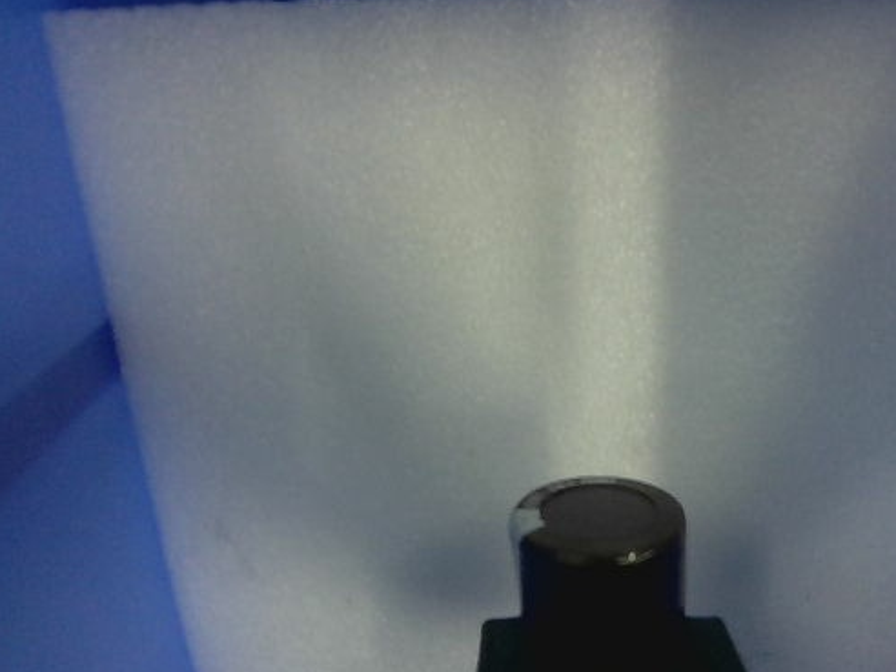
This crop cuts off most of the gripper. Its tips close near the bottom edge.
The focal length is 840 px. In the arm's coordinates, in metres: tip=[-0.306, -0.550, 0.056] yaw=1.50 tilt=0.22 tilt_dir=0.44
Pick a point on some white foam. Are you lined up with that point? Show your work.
White foam: at (501, 230)
Going straight down, the gripper lands at: (603, 669)
Offset right in the picture ≈ -0.014 m
Offset up in the picture ≈ 0.078 m
Picture right, in the arm's axes = (cos(yaw), sin(yaw)) = (cos(1.50), sin(1.50)) = (0.071, 0.997)
Picture up, in the arm's axes = (-sin(yaw), cos(yaw)) = (-0.997, 0.071)
Move = offset right × picture right + offset up × picture up = -0.014 × (0.071, 0.997) + 0.078 × (-0.997, 0.071) = (-0.079, -0.008) m
New position = tip + move = (-0.306, -0.550) + (-0.079, -0.008) = (-0.385, -0.558) m
Distance to move = √((-0.079)² + (-0.008)²) = 0.079 m
Lined up (within 0.02 m)? 0.079 ≥ 0.02, so no
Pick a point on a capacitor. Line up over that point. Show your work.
Capacitor: at (598, 587)
Going straight down, the gripper lands at: (603, 669)
Offset right in the picture ≈ -0.004 m
Offset up in the picture ≈ 0.028 m
Picture right, in the arm's axes = (cos(yaw), sin(yaw)) = (cos(1.50), sin(1.50)) = (0.071, 0.997)
Picture up, in the arm's axes = (-sin(yaw), cos(yaw)) = (-0.997, 0.071)
Move = offset right × picture right + offset up × picture up = -0.004 × (0.071, 0.997) + 0.028 × (-0.997, 0.071) = (-0.028, -0.002) m
New position = tip + move = (-0.306, -0.550) + (-0.028, -0.002) = (-0.334, -0.552) m
Distance to move = √((-0.028)² + (-0.002)²) = 0.028 m
Lined up already (within 0.02 m)? 0.028 ≥ 0.02, so no
